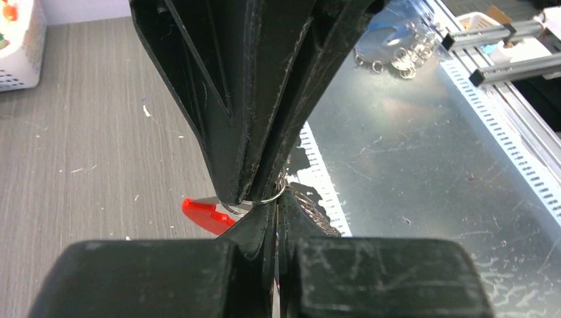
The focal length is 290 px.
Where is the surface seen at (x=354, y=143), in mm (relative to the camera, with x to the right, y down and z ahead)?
(132, -31, 511)

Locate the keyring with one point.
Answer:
[262,202]

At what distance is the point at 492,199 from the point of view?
472mm

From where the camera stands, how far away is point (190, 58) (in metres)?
0.10

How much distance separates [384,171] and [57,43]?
0.70 meters

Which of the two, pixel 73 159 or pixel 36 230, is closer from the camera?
pixel 36 230

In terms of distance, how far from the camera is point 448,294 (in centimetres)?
3.1

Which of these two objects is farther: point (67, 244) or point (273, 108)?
point (67, 244)

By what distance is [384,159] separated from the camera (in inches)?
19.60

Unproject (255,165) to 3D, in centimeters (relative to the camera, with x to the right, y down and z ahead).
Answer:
(-0.9, 0.2, 10.0)

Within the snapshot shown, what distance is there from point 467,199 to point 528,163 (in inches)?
6.09

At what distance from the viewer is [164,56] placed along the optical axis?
102mm

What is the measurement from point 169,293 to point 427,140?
569 mm

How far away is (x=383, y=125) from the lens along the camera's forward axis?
1.746 ft

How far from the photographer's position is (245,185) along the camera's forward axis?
105 mm

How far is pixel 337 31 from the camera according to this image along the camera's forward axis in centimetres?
7.8

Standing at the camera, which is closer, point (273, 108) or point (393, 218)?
point (273, 108)

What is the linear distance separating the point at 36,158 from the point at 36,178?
3.9 centimetres
